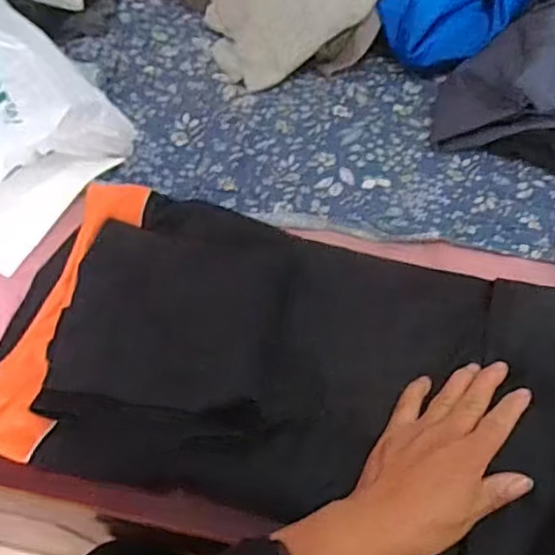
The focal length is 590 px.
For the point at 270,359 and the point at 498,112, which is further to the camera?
the point at 498,112

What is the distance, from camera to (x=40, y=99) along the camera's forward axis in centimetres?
51.1

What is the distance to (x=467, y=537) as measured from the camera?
344 mm

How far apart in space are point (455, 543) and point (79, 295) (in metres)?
0.34

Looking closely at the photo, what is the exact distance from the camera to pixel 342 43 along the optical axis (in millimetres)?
646

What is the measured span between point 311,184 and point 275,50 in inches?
7.27

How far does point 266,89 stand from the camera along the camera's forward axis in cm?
67.5

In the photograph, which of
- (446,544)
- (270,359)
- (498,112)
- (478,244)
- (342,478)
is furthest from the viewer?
(498,112)

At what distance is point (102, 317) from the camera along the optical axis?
479mm

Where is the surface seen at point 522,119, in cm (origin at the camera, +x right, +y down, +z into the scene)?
(22.3, -14.2, 52.2)

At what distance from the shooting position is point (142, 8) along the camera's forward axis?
2.599 feet

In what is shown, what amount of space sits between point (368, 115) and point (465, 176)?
13.4cm

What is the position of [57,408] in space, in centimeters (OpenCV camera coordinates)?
(-16.0, 10.0, 46.0)

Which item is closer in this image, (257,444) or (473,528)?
(473,528)

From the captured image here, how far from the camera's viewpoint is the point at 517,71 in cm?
48.9

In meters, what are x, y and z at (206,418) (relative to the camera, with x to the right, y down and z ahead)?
(-0.049, 0.103, 0.426)

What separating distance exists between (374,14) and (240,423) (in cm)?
45.4

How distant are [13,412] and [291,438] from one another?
0.21 m

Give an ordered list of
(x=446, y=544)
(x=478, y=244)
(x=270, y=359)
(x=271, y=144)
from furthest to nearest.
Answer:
(x=271, y=144), (x=478, y=244), (x=270, y=359), (x=446, y=544)

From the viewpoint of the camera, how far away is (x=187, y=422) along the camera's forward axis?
16.78 inches

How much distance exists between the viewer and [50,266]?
1.752 ft

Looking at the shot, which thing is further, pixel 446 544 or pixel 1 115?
pixel 1 115

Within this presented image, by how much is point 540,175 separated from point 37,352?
1.509ft
